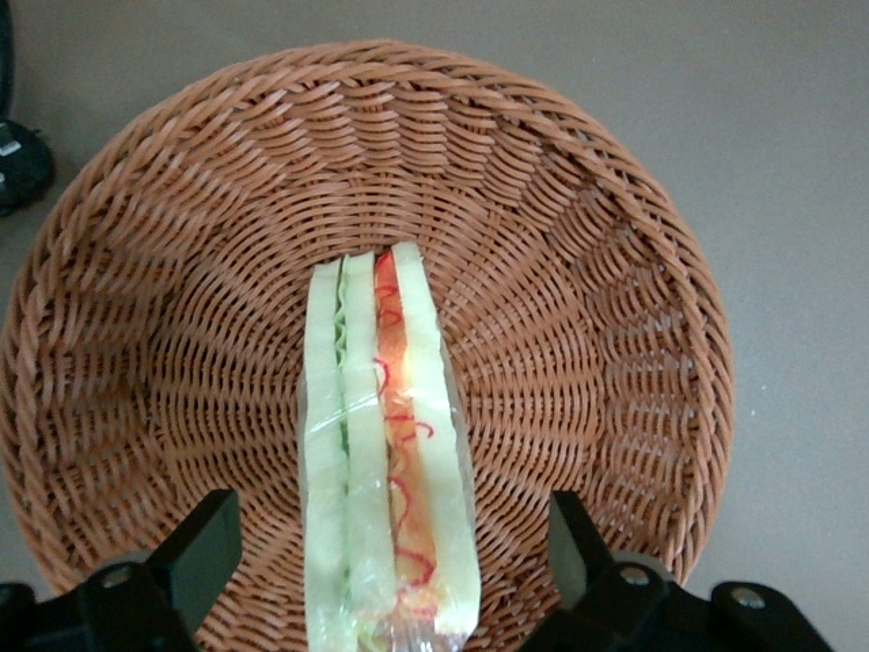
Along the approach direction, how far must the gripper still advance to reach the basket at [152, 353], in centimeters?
8.9 cm

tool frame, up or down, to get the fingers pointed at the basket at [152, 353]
up

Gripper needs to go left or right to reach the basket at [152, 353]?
left

